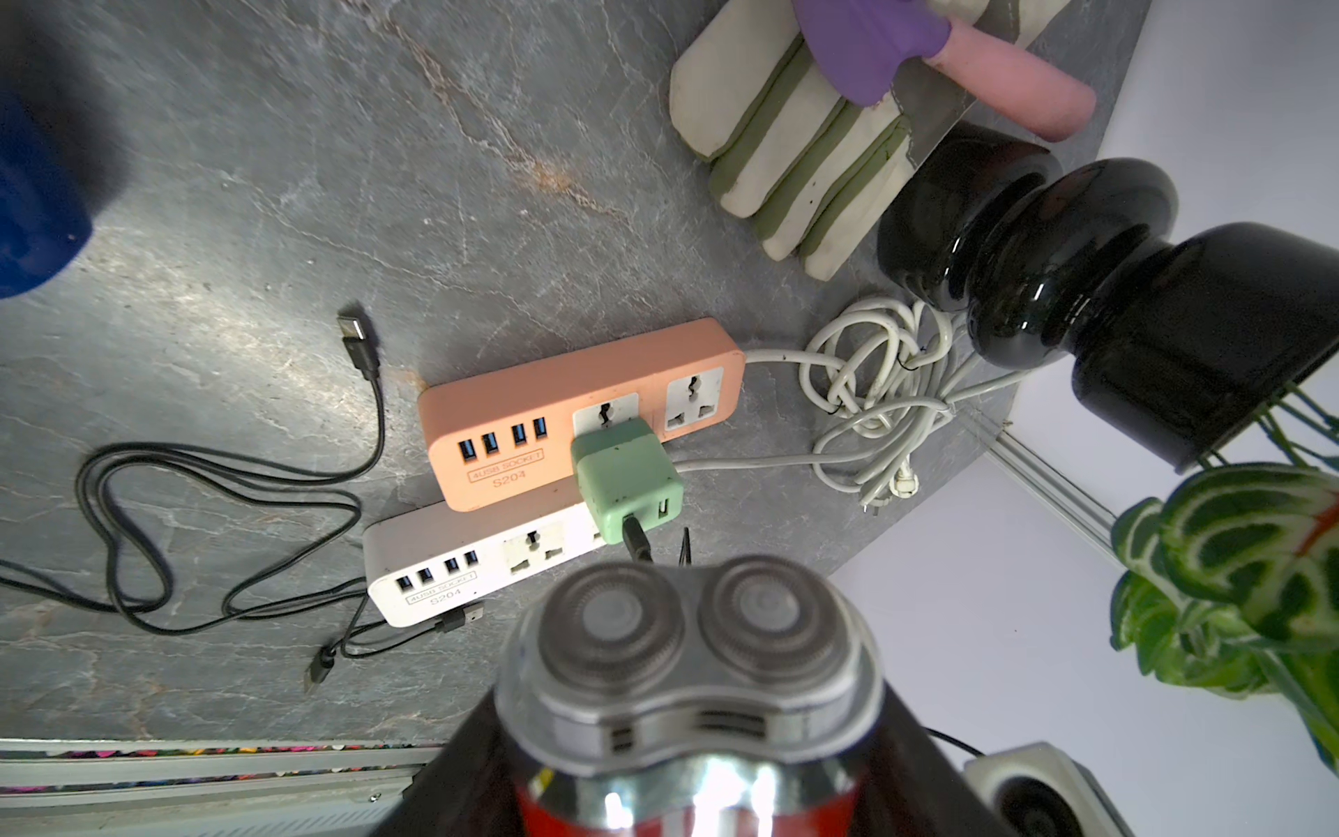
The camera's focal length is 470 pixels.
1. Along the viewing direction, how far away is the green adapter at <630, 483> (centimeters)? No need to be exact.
Roughly 21 cm.
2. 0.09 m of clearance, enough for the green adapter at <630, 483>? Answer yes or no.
Yes.
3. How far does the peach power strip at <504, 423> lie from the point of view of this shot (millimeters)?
About 200 mm from the camera.
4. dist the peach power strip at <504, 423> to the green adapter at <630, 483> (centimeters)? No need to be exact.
Just about 6 cm.
